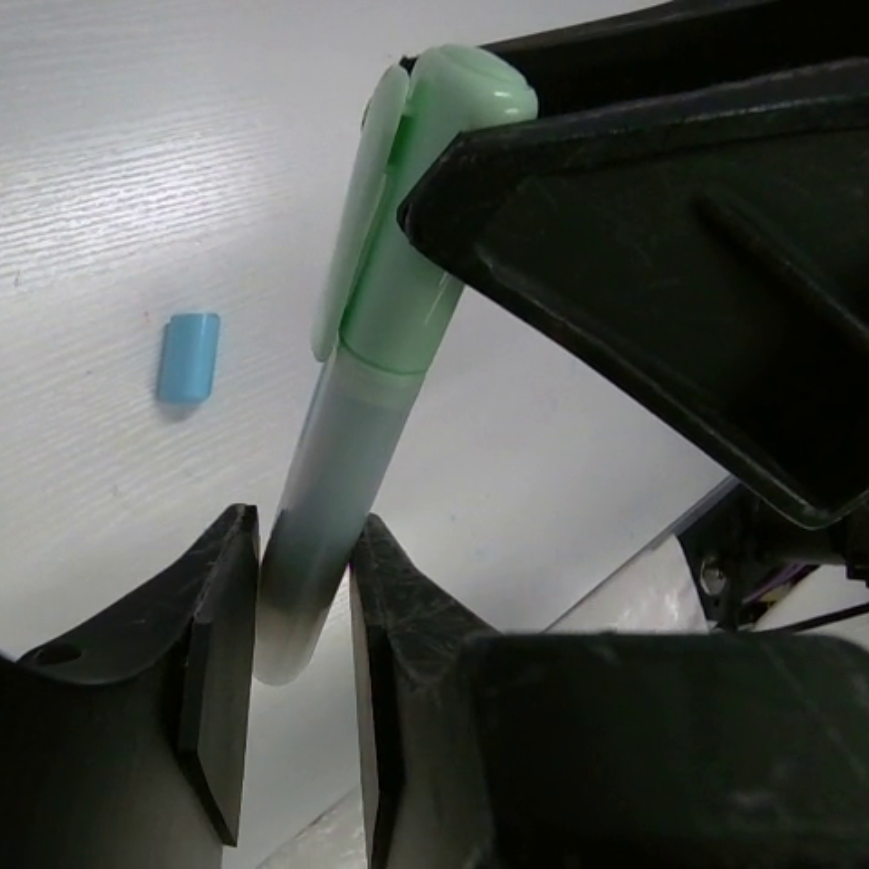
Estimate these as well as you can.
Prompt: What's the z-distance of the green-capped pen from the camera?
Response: roughly 98 millimeters

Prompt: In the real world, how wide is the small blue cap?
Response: roughly 24 millimeters

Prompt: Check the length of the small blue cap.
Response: roughly 41 millimeters

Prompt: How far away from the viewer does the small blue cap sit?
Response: roughly 315 millimeters

